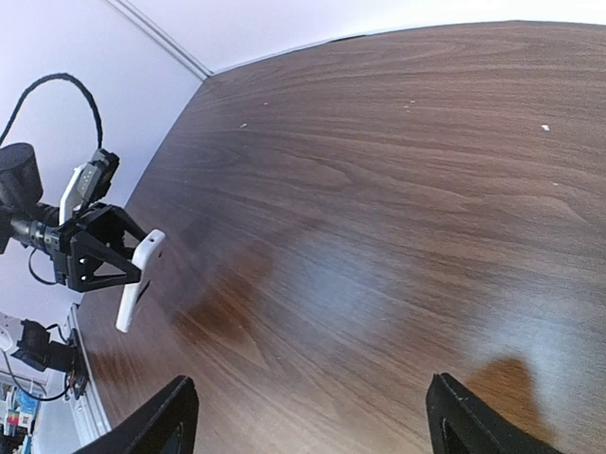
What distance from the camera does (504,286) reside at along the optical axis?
180mm

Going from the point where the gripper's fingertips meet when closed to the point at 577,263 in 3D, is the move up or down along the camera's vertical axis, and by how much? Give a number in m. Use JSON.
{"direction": "up", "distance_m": 0.030}

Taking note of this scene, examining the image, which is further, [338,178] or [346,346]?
[338,178]

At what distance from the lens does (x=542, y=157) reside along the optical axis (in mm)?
194

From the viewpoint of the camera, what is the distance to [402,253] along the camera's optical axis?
23.6cm

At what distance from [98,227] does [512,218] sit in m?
0.392

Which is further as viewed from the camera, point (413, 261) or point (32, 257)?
point (32, 257)

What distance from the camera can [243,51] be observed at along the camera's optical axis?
637mm

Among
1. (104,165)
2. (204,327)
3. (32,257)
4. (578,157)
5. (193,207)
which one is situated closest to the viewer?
(578,157)

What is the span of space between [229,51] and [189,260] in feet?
1.705

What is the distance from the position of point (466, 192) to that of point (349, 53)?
28.9 cm

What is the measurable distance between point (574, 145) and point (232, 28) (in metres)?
0.639

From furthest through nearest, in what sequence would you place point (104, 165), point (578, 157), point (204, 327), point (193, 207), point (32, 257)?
point (32, 257)
point (193, 207)
point (204, 327)
point (104, 165)
point (578, 157)

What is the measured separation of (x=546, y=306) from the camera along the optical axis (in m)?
0.157

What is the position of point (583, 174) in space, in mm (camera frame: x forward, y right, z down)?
(169, 198, -36)

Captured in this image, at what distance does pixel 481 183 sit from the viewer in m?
0.219

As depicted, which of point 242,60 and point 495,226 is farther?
point 242,60

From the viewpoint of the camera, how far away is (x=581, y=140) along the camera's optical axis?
0.581 ft

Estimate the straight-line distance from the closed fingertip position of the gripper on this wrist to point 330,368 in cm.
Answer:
14.6

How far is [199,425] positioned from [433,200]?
1.014ft

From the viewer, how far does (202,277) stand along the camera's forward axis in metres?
0.371

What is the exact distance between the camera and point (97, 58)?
596mm

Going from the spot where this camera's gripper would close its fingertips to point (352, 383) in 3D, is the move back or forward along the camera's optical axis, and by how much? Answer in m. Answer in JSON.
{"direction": "forward", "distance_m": 0.119}

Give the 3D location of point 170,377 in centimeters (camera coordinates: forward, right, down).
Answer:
(32.8, -16.2, 18.1)

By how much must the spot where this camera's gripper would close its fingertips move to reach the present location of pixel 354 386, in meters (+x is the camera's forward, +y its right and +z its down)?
(0.118, 0.032, 0.061)

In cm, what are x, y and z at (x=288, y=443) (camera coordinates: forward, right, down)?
(21.4, -1.5, 17.3)

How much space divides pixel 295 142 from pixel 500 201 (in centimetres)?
24.7
